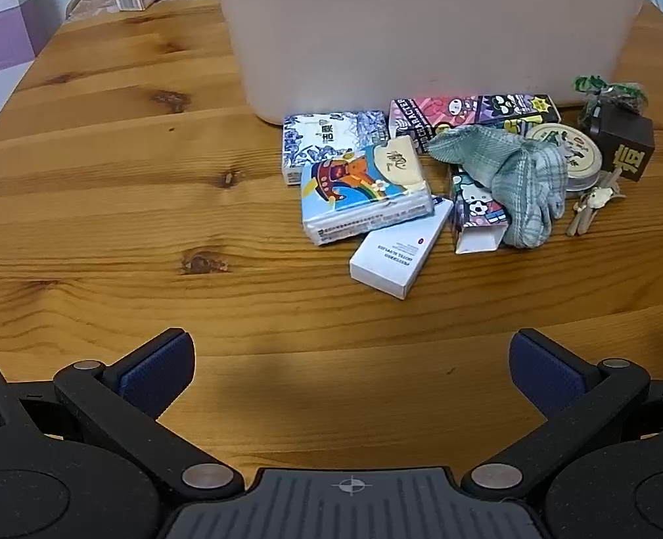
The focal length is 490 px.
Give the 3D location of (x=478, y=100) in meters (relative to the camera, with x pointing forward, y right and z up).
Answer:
(0.292, 0.094, 0.108)

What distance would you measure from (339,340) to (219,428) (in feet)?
0.234

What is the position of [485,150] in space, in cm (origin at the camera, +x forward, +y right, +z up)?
(23.0, 7.7, 5.9)

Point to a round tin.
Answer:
(574, 158)

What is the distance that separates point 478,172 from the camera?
23.8cm

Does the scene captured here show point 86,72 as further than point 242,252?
Yes

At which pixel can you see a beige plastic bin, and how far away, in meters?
(420,3), 0.232 meters

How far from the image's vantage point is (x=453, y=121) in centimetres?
28.5

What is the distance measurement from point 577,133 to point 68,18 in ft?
1.863

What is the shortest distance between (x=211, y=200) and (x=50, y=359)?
0.136 m

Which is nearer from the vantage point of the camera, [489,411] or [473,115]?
[489,411]

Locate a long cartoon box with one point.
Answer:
(476, 115)

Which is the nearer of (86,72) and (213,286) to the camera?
(213,286)

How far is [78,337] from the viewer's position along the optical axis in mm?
243

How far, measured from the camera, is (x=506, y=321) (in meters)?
0.235

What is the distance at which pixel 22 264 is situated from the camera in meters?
0.272

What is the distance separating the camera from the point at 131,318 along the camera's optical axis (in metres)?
0.248

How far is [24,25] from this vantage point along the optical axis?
550mm

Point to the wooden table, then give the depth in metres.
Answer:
(92, 194), 0.303 metres

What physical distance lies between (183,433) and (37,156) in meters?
0.259

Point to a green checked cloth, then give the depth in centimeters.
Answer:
(512,177), 22.8 centimeters

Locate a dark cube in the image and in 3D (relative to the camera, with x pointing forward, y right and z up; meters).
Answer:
(627, 148), at (0.266, 0.191, 0.074)

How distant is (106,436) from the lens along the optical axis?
2.90 inches
